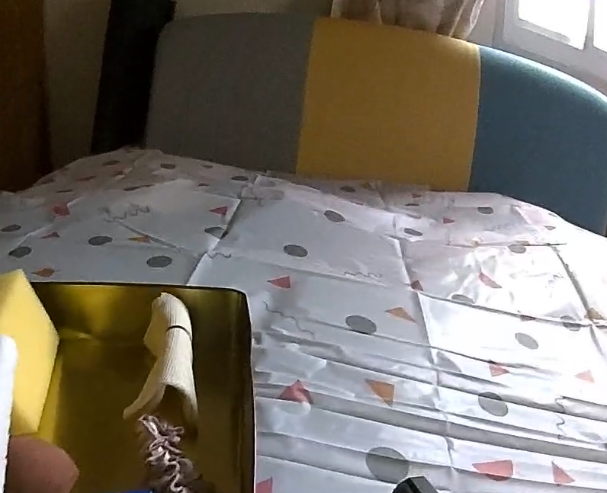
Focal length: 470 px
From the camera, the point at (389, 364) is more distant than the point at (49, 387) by 0.10 metres.
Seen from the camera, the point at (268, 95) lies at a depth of 1.02 metres.
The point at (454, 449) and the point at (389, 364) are 0.10 metres apart.
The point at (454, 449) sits 0.31 metres from the camera.
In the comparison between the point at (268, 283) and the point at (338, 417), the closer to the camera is the point at (338, 417).
